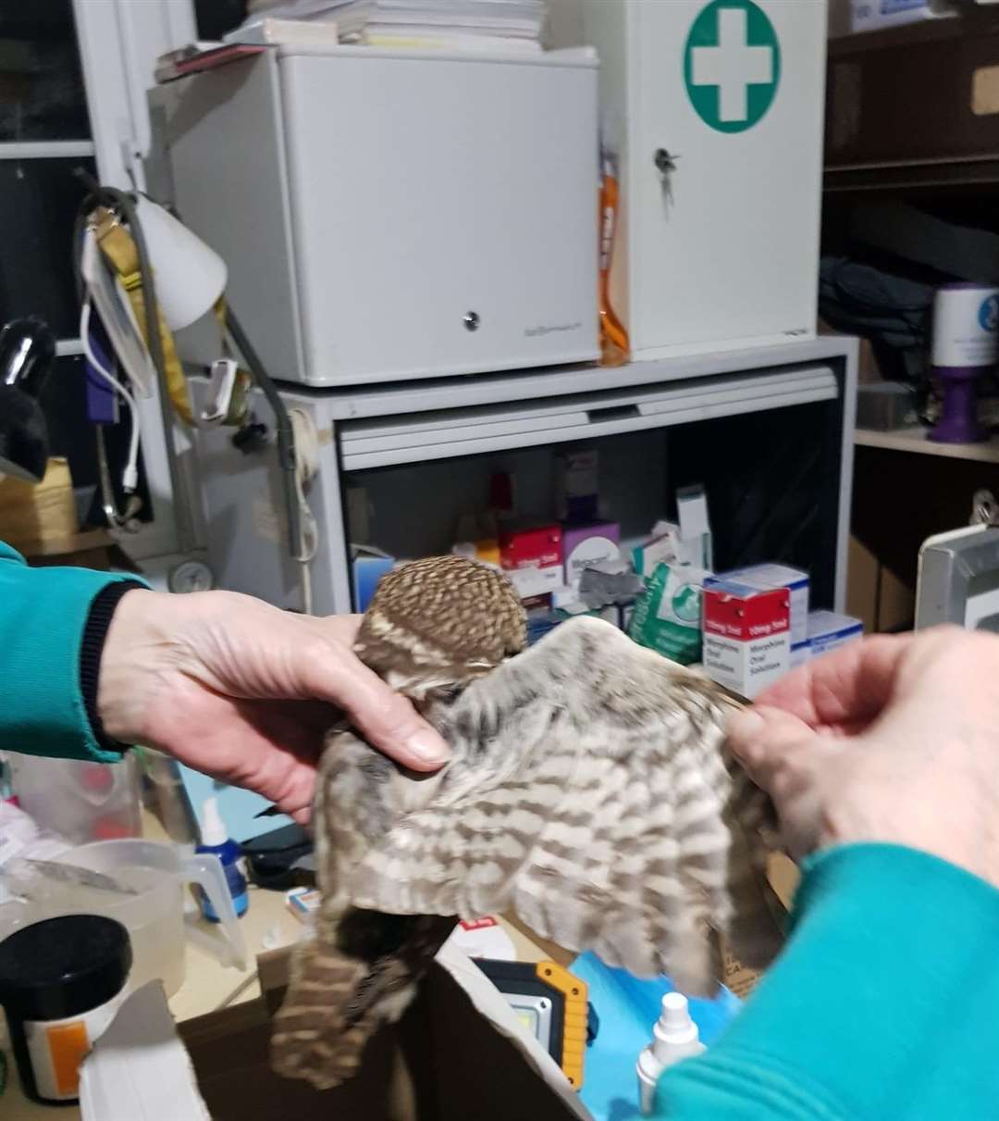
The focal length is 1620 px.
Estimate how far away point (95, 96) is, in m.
1.227
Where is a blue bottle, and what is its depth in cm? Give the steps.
Position in the image: (227, 856)
Edge pixels: (210, 798), (237, 915)
Size in the image = √((237 − 210)² + (915 − 798)²) = 120 px
True size ≈ 7.3 cm
Distance from the camera = focal length × true size ÷ size in the image = 1620 × 7.3 ÷ 120 = 98.5 cm
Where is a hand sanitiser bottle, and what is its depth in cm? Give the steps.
Position in the image: (667, 1046)
Edge pixels: (642, 1114), (685, 998)
Size in the image = √((685 − 642)² + (1114 − 998)²) = 124 px
True size ≈ 6.1 cm
Distance from the camera = focal length × true size ÷ size in the image = 1620 × 6.1 ÷ 124 = 79.7 cm
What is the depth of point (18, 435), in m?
0.946
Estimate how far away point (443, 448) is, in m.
1.028
